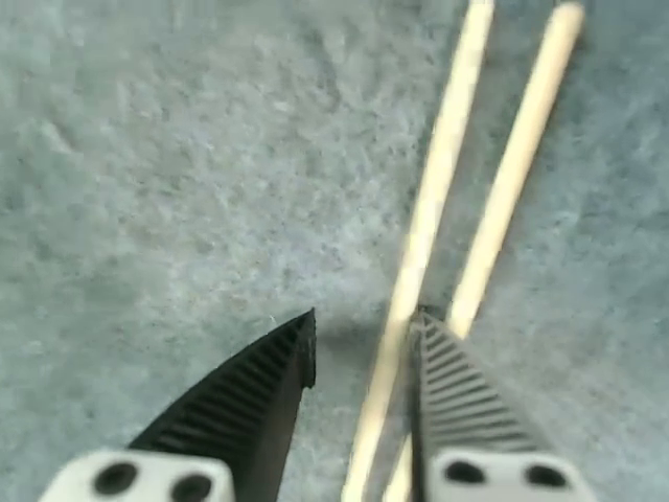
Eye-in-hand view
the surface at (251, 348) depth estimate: 11 centimetres
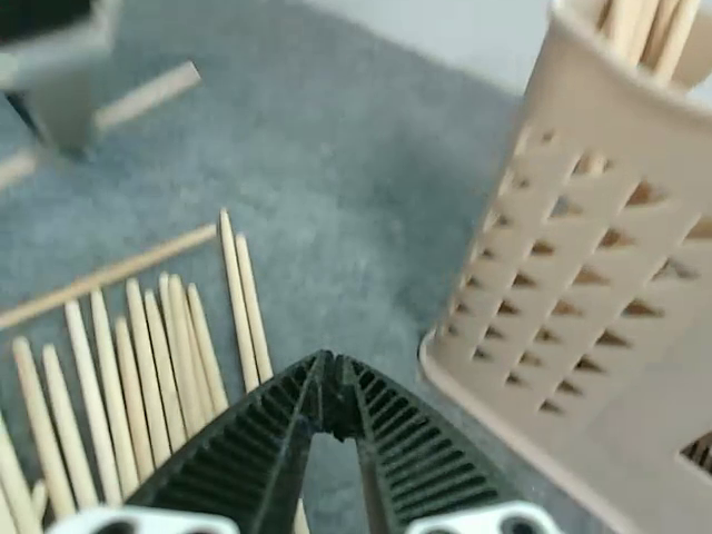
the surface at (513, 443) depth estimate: 21 centimetres
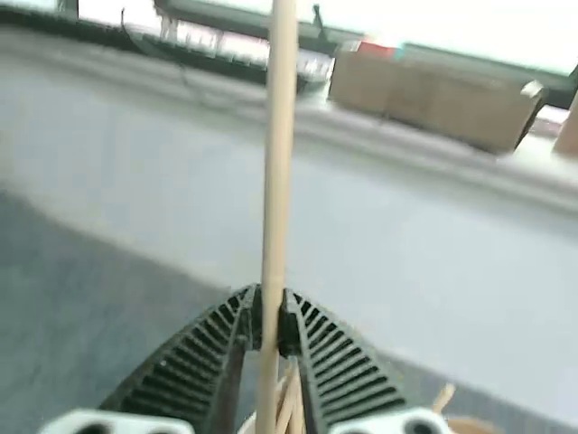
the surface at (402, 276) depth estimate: 46 centimetres
